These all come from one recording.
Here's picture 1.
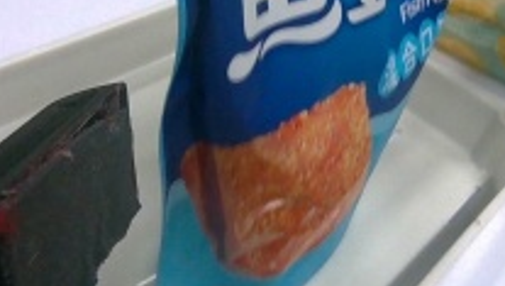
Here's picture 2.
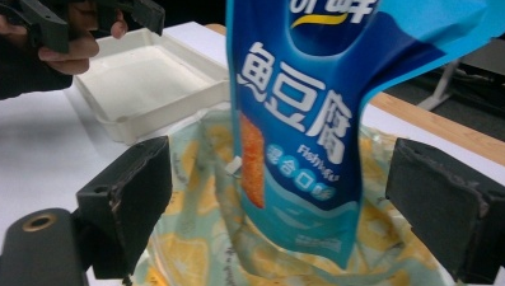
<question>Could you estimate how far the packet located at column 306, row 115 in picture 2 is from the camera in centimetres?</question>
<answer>18.1 cm</answer>
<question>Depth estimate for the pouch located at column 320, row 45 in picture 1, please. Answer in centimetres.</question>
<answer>15.1 cm</answer>
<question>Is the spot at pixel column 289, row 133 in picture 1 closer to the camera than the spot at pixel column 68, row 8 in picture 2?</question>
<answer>Yes</answer>
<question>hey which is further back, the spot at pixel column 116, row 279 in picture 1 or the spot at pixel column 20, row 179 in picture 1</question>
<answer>The spot at pixel column 116, row 279 in picture 1</answer>
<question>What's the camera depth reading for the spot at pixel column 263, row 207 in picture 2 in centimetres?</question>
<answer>23.8 cm</answer>
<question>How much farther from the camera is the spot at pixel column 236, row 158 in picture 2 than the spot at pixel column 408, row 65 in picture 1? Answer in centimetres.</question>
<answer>11.6 cm</answer>
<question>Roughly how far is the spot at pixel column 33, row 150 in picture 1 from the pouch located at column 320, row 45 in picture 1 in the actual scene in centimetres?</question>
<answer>9.4 cm</answer>
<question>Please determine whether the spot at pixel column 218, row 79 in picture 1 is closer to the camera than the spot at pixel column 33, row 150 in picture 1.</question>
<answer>No</answer>
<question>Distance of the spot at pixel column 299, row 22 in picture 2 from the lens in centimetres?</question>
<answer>17.3 cm</answer>
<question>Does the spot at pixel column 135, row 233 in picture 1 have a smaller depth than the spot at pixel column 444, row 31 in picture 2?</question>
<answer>No</answer>
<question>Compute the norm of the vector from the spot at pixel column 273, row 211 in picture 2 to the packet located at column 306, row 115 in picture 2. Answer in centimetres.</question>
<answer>8.9 cm</answer>
